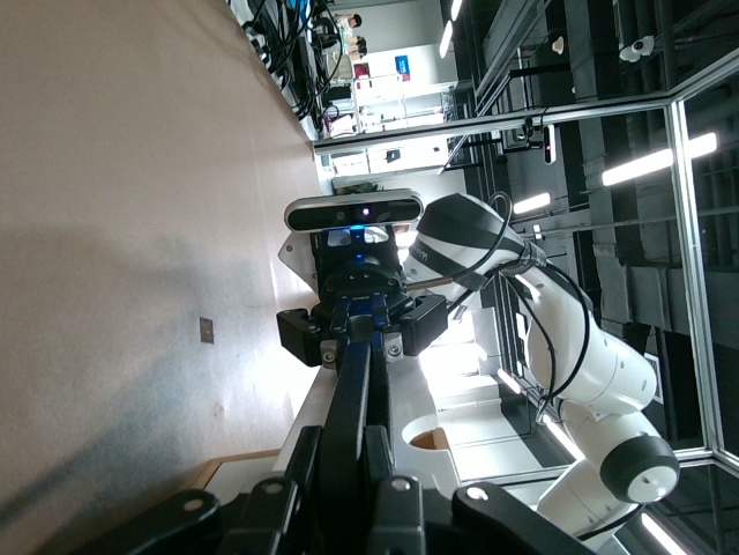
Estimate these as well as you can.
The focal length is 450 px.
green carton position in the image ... Not in view.
estimated depth of the point at x=328, y=370 (cm) ... 29.8
the point at x=350, y=385 depth (cm) ... 17.9
the bar located at x=352, y=405 depth from viewpoint (cm) ... 16.3
